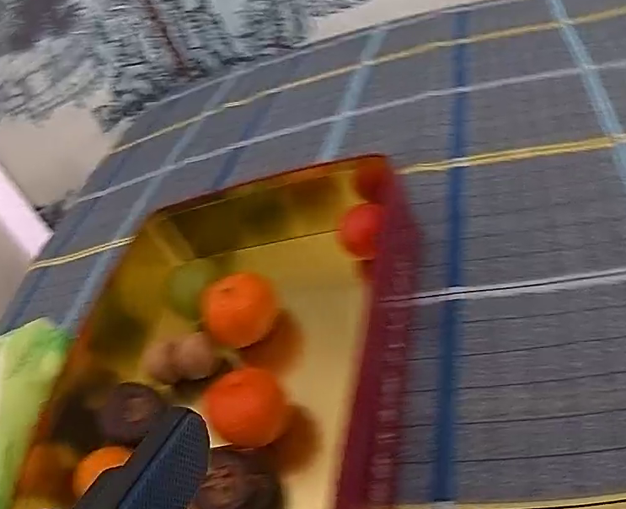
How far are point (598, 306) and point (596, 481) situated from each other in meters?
0.082

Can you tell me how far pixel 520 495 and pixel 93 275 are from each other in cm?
38.4

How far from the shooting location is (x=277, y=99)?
21.04 inches

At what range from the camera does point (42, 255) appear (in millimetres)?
521

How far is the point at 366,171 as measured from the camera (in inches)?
10.94

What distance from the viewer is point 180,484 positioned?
9.5 cm

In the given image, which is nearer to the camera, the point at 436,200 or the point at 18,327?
the point at 436,200

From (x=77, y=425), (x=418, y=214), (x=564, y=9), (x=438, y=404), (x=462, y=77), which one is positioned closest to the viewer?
(x=438, y=404)

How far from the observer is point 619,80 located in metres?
0.316

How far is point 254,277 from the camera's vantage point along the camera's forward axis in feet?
0.896

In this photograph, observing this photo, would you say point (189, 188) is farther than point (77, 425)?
Yes

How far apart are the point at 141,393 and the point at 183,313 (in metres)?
0.059

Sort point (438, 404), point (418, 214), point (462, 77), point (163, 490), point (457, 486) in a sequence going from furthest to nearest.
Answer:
point (462, 77) → point (418, 214) → point (438, 404) → point (457, 486) → point (163, 490)

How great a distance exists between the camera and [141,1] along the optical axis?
70.3 centimetres

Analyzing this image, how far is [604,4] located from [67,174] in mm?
933

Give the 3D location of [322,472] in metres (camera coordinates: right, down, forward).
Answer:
(0.001, 0.092, 0.207)

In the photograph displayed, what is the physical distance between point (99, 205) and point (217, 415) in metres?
0.401

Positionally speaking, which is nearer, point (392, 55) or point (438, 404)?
point (438, 404)

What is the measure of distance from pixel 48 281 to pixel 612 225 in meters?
0.478

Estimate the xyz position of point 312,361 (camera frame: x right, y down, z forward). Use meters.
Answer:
(-0.001, 0.052, 0.253)

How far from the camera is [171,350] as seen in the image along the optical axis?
27.3cm

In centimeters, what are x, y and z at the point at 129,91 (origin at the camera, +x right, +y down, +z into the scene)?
(-32.0, -26.9, 81.3)

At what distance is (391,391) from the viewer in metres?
0.195
